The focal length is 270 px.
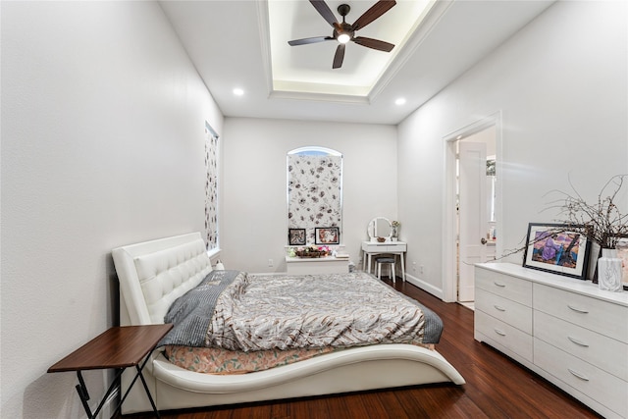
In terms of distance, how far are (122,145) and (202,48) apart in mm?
1608

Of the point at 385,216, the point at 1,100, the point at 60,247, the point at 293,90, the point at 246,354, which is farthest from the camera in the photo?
the point at 385,216

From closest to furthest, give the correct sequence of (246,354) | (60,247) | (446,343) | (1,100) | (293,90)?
(1,100), (60,247), (246,354), (446,343), (293,90)

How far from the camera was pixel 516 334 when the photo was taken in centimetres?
219

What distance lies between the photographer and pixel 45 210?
3.78ft

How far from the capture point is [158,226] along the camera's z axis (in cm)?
218

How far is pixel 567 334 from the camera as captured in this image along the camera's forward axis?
5.90 ft

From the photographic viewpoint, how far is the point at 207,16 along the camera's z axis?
2299 mm

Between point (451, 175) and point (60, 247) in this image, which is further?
point (451, 175)

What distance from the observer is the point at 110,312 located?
163cm

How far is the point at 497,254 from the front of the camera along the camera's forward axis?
9.22 feet

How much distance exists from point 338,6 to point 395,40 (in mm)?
916

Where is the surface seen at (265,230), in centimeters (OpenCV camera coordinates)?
(-86, 36, 476)

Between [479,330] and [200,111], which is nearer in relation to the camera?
[479,330]

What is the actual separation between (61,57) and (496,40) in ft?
11.3

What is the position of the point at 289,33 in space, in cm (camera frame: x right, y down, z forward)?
(-27, -197, 303)

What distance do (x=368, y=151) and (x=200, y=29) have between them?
338 cm

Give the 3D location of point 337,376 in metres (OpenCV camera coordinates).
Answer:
(0.16, 1.12, 1.82)

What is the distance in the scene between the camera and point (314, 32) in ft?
9.94

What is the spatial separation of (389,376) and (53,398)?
1833 mm

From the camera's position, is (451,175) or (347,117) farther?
(347,117)

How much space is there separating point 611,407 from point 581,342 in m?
0.33

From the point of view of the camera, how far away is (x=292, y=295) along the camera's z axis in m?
2.46
